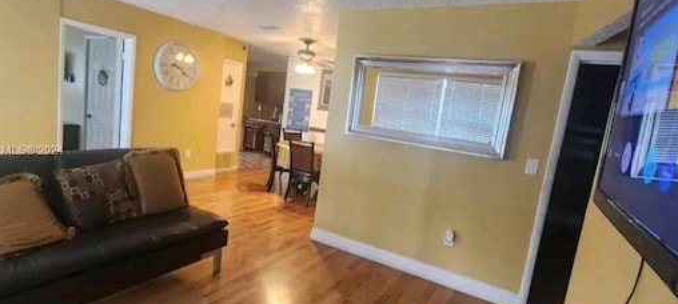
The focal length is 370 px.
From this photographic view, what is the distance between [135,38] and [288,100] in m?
3.90

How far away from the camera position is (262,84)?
373 inches

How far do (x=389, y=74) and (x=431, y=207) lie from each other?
4.02 ft

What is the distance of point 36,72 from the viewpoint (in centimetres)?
353

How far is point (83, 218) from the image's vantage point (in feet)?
7.14

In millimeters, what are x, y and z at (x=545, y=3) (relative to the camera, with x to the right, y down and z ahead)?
(1463, -1062, 2757)

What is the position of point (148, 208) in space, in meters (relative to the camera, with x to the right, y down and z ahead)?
(-1.33, 0.40, 2.54)

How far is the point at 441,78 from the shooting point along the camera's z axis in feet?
10.3

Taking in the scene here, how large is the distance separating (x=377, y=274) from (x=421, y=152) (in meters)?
1.12

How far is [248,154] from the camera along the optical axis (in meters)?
8.71

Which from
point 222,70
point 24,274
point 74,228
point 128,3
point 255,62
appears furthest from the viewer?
point 255,62

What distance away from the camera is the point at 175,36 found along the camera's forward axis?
4872 millimetres

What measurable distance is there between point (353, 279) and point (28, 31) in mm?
3802

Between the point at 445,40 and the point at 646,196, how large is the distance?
240cm

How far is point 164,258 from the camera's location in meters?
2.34

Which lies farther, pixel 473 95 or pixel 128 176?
pixel 473 95

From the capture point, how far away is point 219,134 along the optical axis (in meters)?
6.23

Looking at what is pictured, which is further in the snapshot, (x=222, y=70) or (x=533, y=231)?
(x=222, y=70)

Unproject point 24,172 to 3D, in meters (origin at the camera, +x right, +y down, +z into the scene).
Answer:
(-1.86, 0.12, 2.11)

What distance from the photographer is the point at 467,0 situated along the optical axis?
2920 millimetres

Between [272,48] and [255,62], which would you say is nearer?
[272,48]

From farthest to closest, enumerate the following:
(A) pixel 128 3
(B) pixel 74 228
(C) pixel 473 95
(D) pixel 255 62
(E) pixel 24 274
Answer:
(D) pixel 255 62, (A) pixel 128 3, (C) pixel 473 95, (B) pixel 74 228, (E) pixel 24 274

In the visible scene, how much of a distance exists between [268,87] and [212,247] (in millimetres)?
7113
